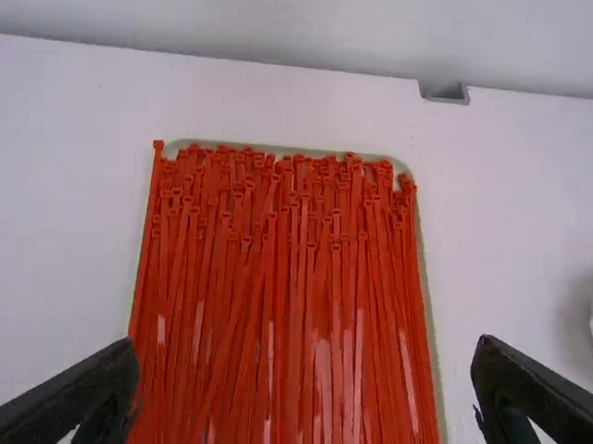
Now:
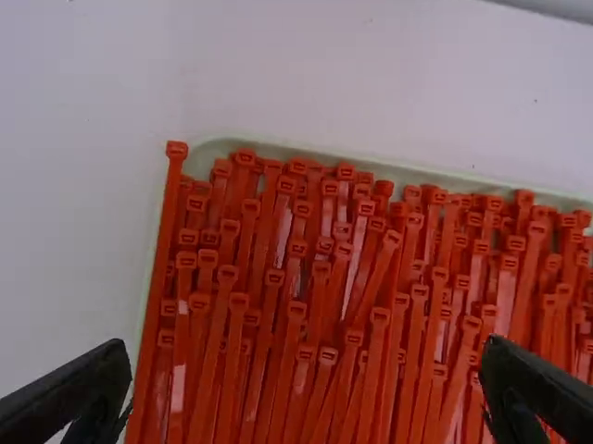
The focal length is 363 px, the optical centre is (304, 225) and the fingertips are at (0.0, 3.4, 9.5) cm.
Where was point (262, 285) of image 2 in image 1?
[206, 205]
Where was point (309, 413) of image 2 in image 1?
[238, 267]
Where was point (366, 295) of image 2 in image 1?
[264, 208]
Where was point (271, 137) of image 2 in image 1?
[210, 134]
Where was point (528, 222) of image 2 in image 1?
[351, 166]
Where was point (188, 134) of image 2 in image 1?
[165, 136]
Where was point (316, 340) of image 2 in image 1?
[238, 231]
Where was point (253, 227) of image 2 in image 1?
[200, 178]
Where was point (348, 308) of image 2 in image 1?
[255, 215]
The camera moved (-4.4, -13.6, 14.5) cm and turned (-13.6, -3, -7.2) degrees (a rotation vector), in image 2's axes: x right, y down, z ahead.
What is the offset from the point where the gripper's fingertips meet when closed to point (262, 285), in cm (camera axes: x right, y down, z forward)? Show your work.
In image 1: (206, 205)
Lens distortion: small
Corrected for the turn = (206, 205) rotated by (13.6, 3, 7.2) degrees = (231, 105)
Disparity in y = 105 - 285 = -180 px
Pixels from centre = 105 - 225 = -120 px
Depth = (focal length × move down - pixels from centre × move ahead) / disparity = (363 × (-13.6) - (-120) × 14.5) / (-180) = (-4936.8 - (-1740)) / (-180) = -3196.8 / (-180) = 17.8 cm
Right of the camera = (x - centre x) × depth / focal length = (262 - 304) × 17.8 / 363 = -2.1 cm
Down from the camera = (y - centre y) × depth / focal length = (285 - 225) × 17.8 / 363 = 2.9 cm
From the fingertips = (right, down, depth) - fingertips = (-2.1, 2.9, 17.8) - (0.0, 3.4, 9.5) = (-2.1, -0.5, 8.3) cm
Is that point where the fingertips would close? no
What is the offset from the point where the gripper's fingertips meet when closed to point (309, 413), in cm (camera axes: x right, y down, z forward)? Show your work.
In image 1: (238, 267)
Lens distortion: small
Corrected for the turn = (238, 267) rotated by (13.6, 3, 7.2) degrees = (258, 173)
Disparity in y = 173 - 413 = -240 px
Pixels from centre = 173 - 225 = -52 px
Depth = (focal length × move down - pixels from centre × move ahead) / disparity = (363 × (-13.6) - (-52) × 14.5) / (-240) = (-4936.8 - (-754)) / (-240) = -4182.8 / (-240) = 17.4 cm
Right of the camera = (x - centre x) × depth / focal length = (309 - 304) × 17.4 / 363 = 0.2 cm
Down from the camera = (y - centre y) × depth / focal length = (413 - 225) × 17.4 / 363 = 9.0 cm
From the fingertips = (right, down, depth) - fingertips = (0.2, 9.0, 17.4) - (0.0, 3.4, 9.5) = (0.2, 5.6, 7.9) cm
Is that point where the fingertips would close? no
